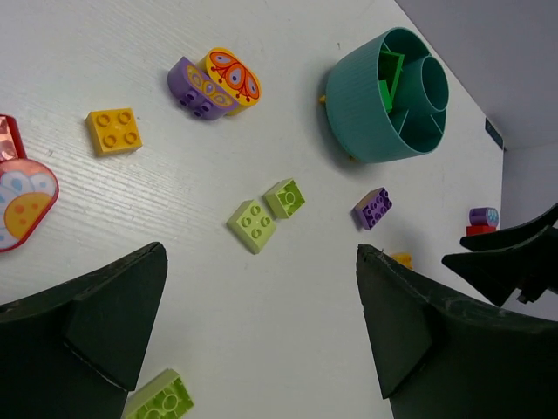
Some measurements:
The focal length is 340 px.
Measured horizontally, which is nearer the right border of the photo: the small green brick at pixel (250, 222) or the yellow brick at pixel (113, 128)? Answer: the small green brick
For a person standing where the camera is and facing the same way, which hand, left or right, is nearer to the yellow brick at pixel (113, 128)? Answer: left
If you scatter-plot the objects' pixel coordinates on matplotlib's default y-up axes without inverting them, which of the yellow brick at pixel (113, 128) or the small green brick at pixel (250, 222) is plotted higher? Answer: the small green brick
